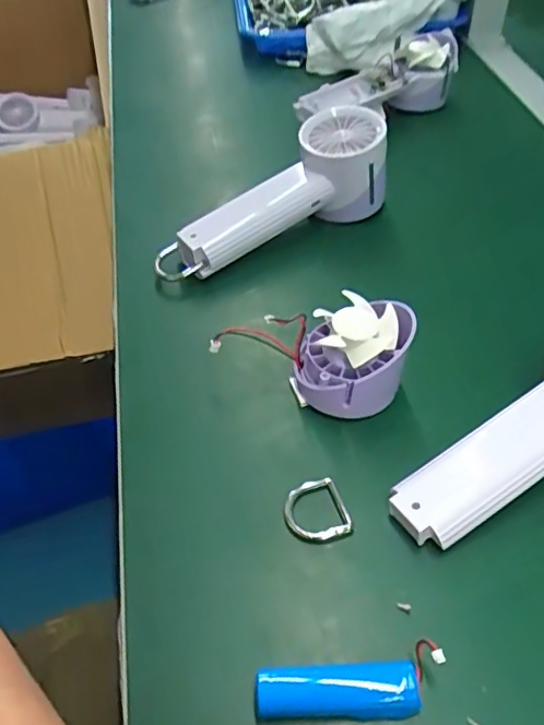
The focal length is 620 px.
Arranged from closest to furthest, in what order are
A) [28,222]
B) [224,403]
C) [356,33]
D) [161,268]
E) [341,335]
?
1. [341,335]
2. [224,403]
3. [161,268]
4. [28,222]
5. [356,33]

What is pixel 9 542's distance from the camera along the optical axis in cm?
115.5

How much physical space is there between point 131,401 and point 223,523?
10.7 cm

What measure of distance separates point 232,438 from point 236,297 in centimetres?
10.5

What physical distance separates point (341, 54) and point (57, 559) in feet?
3.253

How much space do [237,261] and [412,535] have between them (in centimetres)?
23.7

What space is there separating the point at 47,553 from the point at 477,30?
1083 millimetres

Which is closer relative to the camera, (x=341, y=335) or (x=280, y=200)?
(x=341, y=335)

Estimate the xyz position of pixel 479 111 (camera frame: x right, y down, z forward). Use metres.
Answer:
(0.192, -0.231, 0.583)

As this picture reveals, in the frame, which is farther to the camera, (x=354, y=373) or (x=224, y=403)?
(x=224, y=403)

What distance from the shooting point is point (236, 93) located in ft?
2.367

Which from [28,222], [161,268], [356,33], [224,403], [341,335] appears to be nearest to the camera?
[341,335]

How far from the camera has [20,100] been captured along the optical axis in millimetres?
930

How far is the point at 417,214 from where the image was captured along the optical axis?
50.0 centimetres

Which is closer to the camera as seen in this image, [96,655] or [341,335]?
[341,335]

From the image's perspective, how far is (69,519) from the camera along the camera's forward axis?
45.94 inches

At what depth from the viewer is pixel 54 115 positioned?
0.956 metres

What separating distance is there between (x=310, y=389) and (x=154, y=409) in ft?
0.345

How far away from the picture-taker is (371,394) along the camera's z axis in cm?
34.4

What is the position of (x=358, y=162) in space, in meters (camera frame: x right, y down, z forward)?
(0.061, -0.140, 0.442)

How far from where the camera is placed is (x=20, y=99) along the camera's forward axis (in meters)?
0.930

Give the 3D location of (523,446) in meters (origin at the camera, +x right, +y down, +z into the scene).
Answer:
(0.127, 0.043, 0.310)

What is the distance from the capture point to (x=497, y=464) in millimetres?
306
